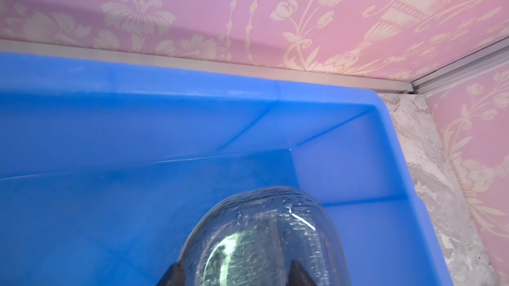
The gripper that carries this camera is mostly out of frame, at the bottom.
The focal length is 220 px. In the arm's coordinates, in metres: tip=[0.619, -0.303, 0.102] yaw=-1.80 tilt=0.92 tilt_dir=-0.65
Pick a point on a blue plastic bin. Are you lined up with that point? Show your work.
Blue plastic bin: pixel (69, 221)
Spot straight below the gripper: (197, 259)
Offset right in the image: about -0.075 m
Offset up in the image: about 0.022 m
Image right, in the arm's axes = (cos(yaw), sin(yaw)) = (cos(-1.80), sin(-1.80)) = (-0.227, -0.974)
Image up, in the arm's axes = (-sin(yaw), cos(yaw)) = (0.974, -0.227)
Move = offset right * image right + offset up * image up = -0.075 * (-0.227, -0.974) + 0.022 * (0.974, -0.227) = (0.038, 0.068) m
Goal = tip + move = (0.619, -0.303) + (0.038, 0.068) = (0.657, -0.235) m
Length of the move = sqrt(0.038^2 + 0.068^2) = 0.078 m
Lined up (within 0.02 m)? 0.078 >= 0.02, so no
